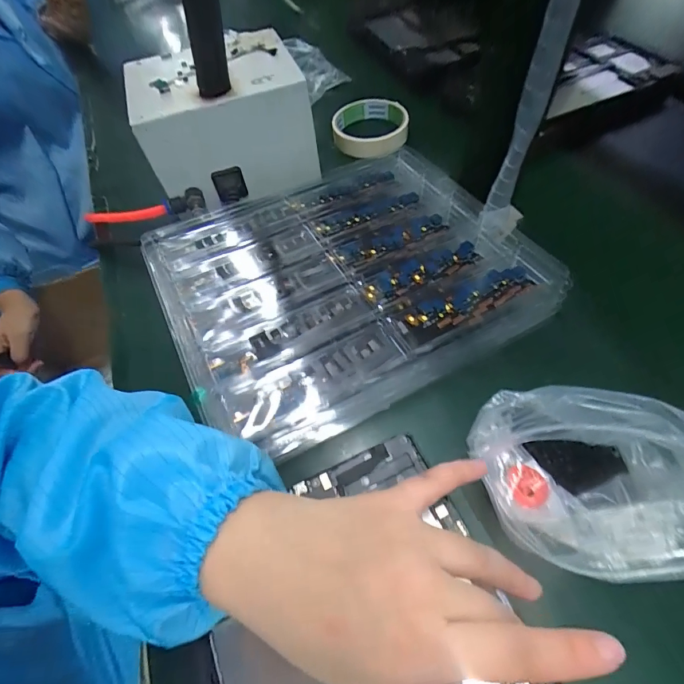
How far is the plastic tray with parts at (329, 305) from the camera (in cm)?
33.6
